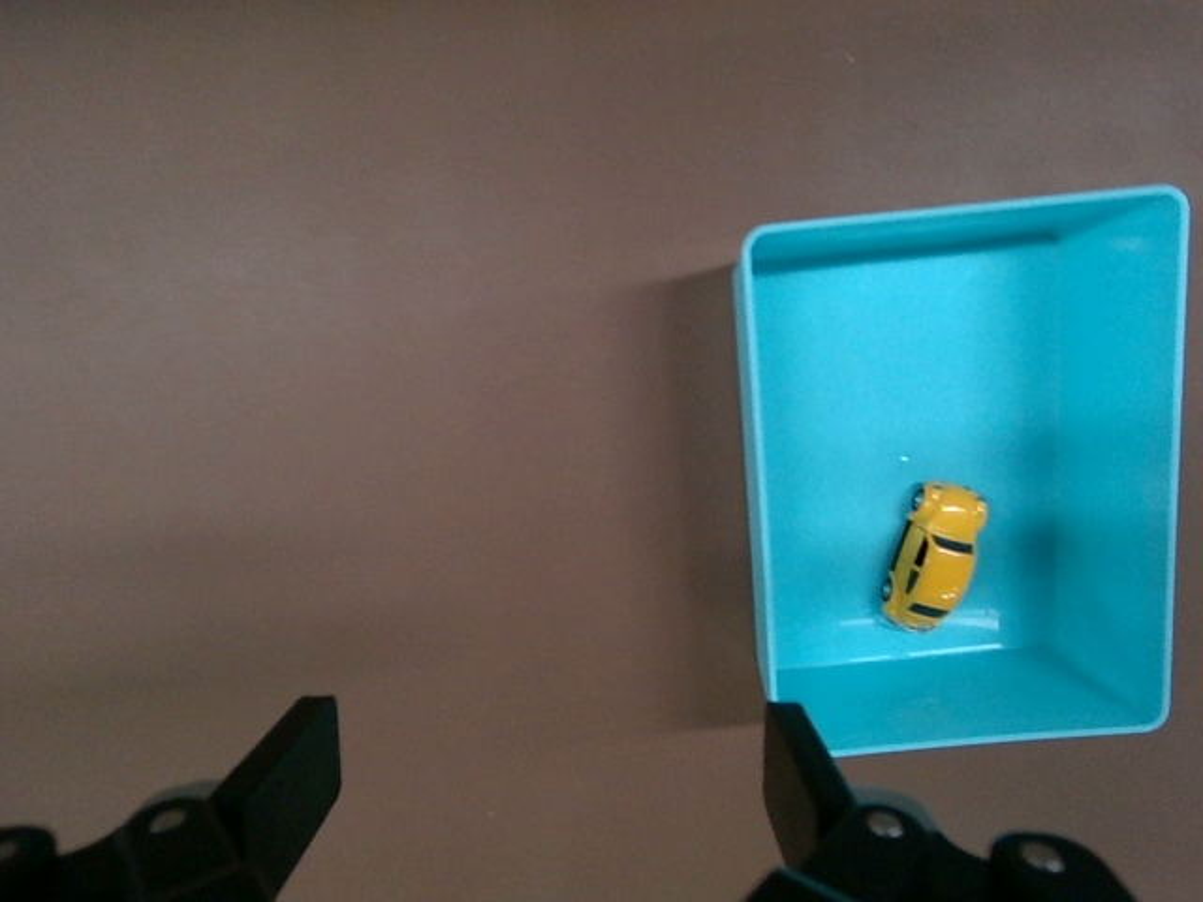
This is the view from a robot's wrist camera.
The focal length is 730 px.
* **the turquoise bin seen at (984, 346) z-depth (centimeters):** 50.4
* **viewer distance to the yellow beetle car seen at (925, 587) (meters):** 0.507
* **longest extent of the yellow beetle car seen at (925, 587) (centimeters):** 10.6
